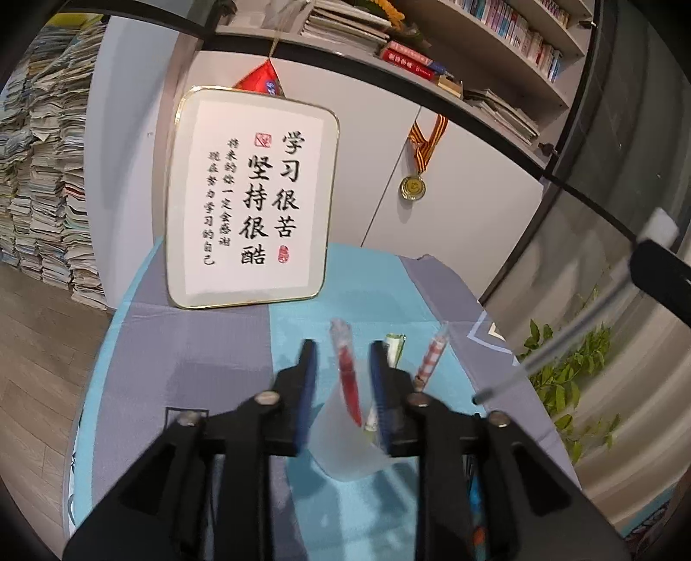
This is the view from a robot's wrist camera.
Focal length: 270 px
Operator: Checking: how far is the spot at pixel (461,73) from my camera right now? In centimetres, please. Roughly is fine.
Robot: 63 cm
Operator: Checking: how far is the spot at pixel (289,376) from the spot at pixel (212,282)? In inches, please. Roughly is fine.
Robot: 8 in
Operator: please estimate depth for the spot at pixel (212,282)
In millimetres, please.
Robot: 261 mm
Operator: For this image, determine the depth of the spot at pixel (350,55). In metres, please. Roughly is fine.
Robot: 0.41 m
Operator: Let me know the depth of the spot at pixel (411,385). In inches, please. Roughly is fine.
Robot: 3 in
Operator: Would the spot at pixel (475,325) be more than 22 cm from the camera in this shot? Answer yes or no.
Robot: Yes
